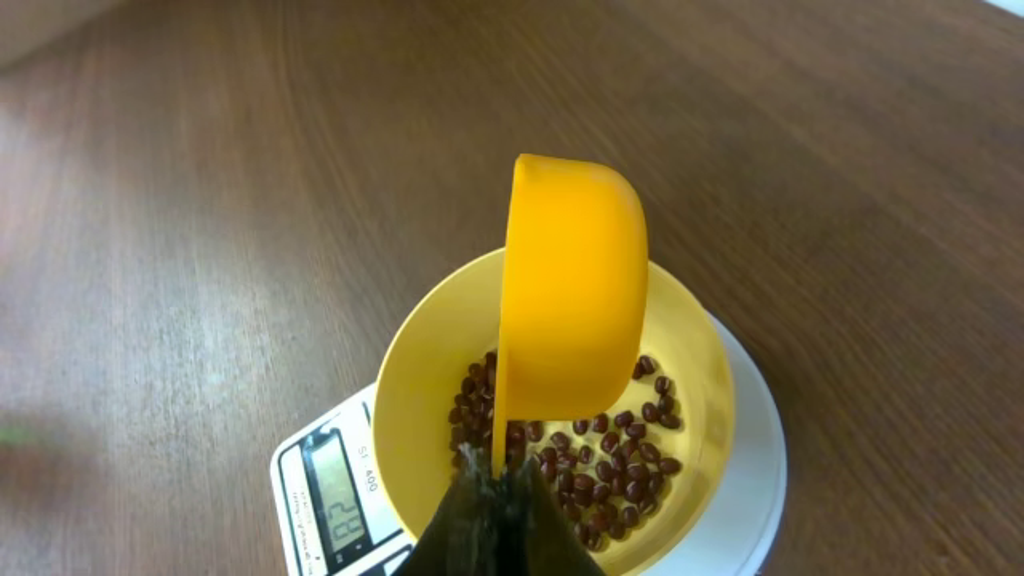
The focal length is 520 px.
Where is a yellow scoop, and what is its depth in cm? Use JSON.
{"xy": [573, 282], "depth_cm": 10.6}
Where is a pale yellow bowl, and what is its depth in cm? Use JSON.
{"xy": [445, 336], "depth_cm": 21.0}
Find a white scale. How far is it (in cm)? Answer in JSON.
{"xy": [343, 536], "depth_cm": 23.0}
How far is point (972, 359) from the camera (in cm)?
21.7
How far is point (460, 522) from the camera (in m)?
0.066
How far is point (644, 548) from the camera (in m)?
0.158
